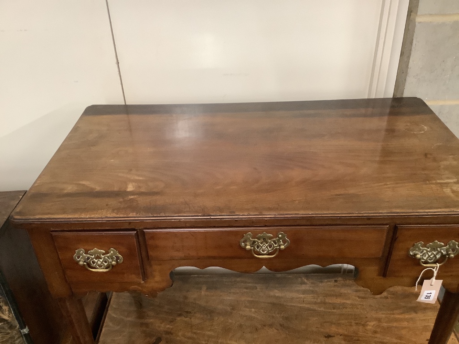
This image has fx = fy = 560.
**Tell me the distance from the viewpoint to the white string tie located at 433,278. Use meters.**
1.029 m

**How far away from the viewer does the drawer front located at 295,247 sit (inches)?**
39.4 in

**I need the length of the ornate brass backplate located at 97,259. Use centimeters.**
8.8 cm

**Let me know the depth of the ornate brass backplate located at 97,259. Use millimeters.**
1007 mm

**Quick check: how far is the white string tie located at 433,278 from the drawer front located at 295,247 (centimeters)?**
26.7 cm

